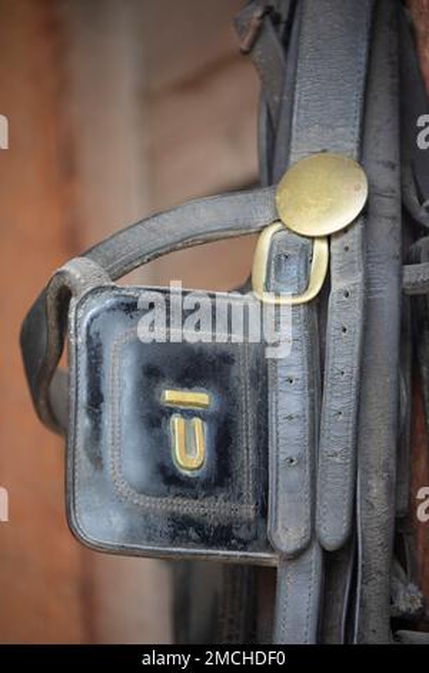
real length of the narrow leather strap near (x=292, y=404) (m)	0.180
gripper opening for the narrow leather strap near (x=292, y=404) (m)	0.027
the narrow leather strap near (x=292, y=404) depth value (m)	1.093
